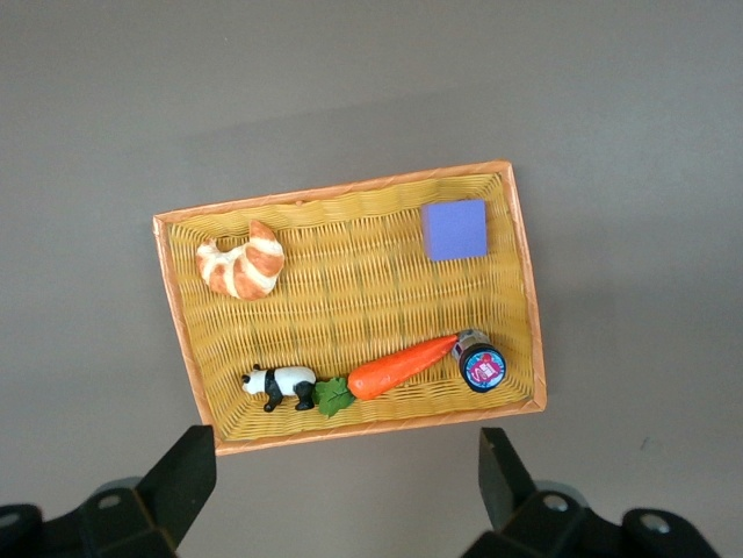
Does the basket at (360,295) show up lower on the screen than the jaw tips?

No.

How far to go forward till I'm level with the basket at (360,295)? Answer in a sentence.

The approach-axis offset between the TCP and the basket at (360,295) is 15.3 in.

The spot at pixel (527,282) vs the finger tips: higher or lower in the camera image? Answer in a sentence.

The spot at pixel (527,282) is higher in the camera image.

